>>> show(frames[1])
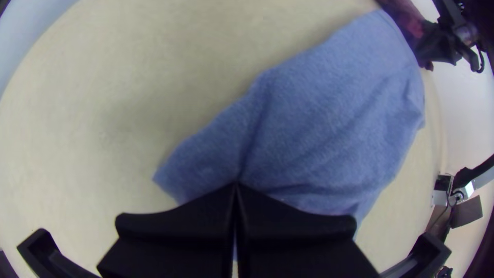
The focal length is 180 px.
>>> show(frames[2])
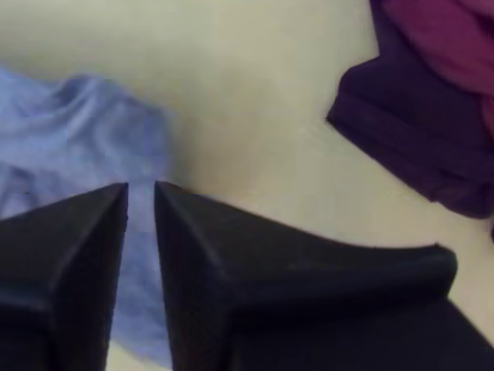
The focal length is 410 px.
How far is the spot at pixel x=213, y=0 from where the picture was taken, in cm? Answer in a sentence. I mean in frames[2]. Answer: It's 26.1 centimetres away.
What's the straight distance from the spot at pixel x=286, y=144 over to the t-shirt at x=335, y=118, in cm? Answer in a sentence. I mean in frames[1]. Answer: It's about 3.8 centimetres.
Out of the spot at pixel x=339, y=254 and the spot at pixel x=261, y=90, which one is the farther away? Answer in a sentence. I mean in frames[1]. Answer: It would be the spot at pixel x=261, y=90.
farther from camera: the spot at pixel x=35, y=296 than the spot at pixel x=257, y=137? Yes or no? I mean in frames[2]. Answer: no
